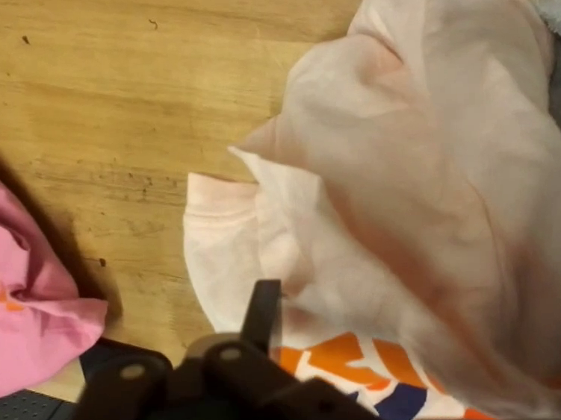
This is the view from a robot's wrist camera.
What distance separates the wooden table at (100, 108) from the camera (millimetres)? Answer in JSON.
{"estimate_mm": 323}
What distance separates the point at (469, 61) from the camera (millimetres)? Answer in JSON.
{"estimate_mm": 156}
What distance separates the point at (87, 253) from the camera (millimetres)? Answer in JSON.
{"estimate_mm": 381}
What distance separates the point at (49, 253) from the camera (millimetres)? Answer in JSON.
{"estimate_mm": 366}
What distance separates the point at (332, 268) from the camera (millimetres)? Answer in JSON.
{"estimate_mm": 156}
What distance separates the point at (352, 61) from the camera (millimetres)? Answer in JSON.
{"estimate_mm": 199}
